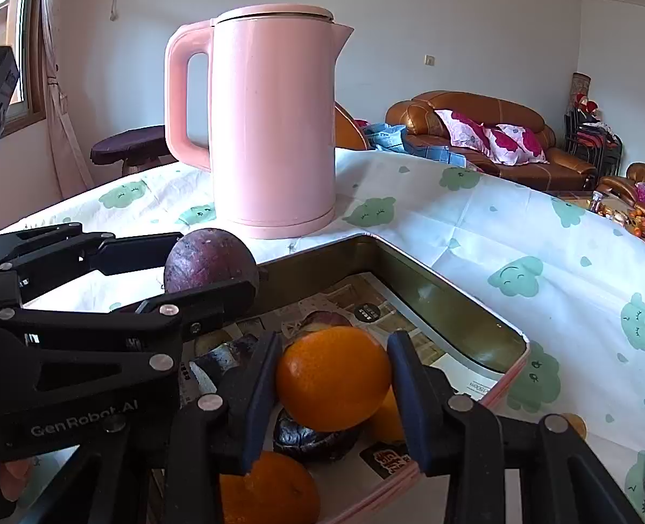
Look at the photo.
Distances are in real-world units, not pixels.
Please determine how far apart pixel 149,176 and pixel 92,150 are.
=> About 62.9 inches.
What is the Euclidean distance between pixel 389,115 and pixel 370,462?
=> About 106.6 inches.
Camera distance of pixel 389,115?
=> About 97.0 inches.
